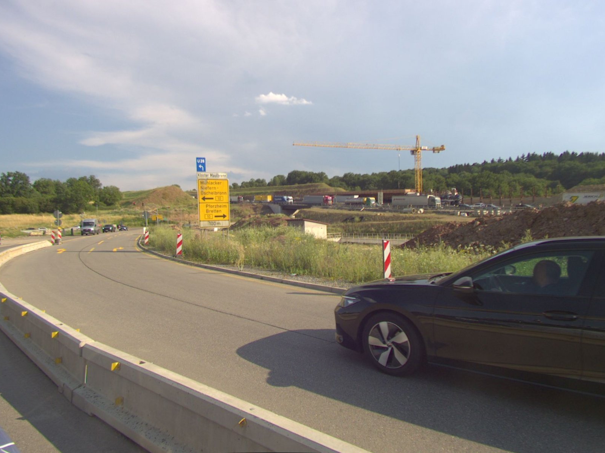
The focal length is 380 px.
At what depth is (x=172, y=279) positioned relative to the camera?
467 inches

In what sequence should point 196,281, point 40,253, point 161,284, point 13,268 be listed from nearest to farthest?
point 161,284, point 196,281, point 13,268, point 40,253

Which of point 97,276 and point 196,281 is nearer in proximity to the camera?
point 196,281

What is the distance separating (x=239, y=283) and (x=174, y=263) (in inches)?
298

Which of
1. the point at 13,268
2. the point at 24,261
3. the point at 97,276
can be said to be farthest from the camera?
the point at 24,261

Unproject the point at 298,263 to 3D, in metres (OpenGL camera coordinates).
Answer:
(-0.17, -1.29, -13.52)

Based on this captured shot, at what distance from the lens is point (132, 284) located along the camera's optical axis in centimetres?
1066

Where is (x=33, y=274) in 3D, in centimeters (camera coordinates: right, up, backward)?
(-959, -165, -1275)

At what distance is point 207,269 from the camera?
14565 millimetres

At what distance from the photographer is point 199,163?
2296cm

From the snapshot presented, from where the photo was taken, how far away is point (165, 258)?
19.2 m

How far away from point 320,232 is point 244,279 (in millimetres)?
54618

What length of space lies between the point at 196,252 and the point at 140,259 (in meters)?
3.04

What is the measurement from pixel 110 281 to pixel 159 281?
57.2 inches

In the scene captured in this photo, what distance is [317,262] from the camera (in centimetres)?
1292

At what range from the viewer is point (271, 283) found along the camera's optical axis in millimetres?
11020

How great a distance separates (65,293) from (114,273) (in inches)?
187

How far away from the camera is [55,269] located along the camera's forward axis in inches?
568

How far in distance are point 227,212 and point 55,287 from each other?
14291 millimetres

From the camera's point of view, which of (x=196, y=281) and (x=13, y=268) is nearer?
(x=196, y=281)

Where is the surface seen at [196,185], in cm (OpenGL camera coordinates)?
(-648, 240, -2252)

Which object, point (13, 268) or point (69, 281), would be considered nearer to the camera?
point (69, 281)

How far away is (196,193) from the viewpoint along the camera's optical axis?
22573mm
